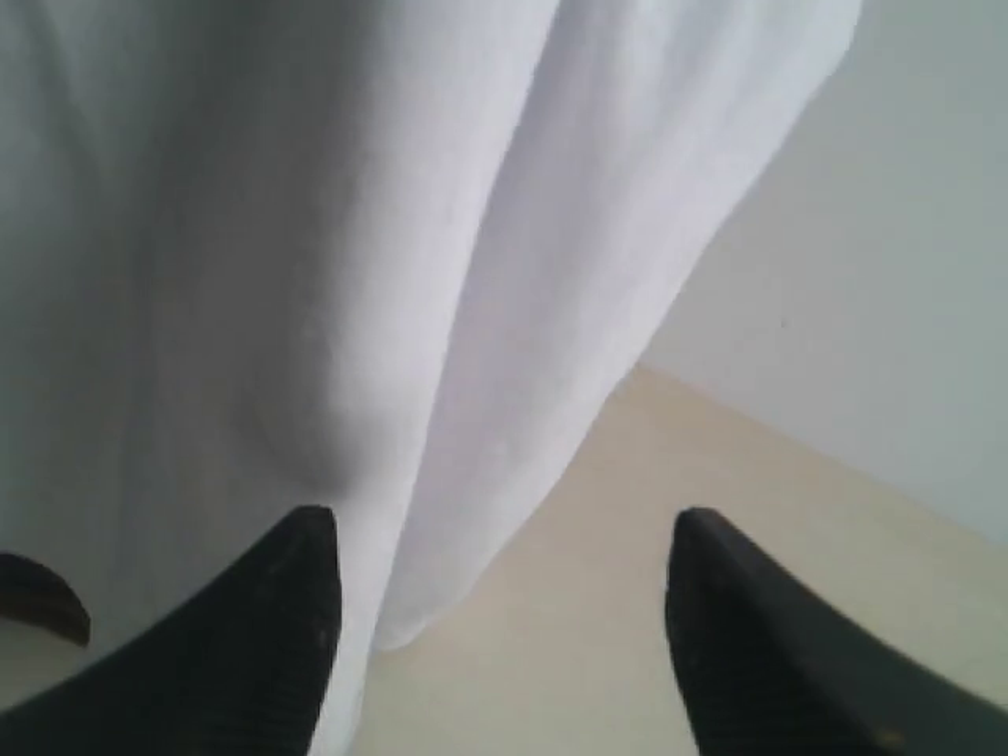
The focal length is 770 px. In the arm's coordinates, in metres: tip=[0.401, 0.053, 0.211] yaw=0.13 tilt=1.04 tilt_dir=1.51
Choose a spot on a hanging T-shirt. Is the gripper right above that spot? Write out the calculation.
Hanging T-shirt: at (315, 237)
Where the gripper would land: below the image
Error right in the image ≈ -0.036 m
Error up in the image ≈ 0.038 m
Image right, in the arm's axes = (cos(yaw), sin(yaw)) = (cos(0.13), sin(0.13)) = (0.992, 0.130)
Image up, in the arm's axes = (-sin(yaw), cos(yaw)) = (-0.130, 0.992)
Move = error right × image right + error up × image up = -0.036 × (0.992, 0.130) + 0.038 × (-0.130, 0.992) = (-0.041, 0.033) m
Goal = tip + move = (0.401, 0.053) + (-0.041, 0.033) = (0.360, 0.086) m
Distance to move = √((-0.041)² + 0.033²) = 0.053 m
Lined up (within 0.02 m)? 0.053 ≥ 0.02, so no
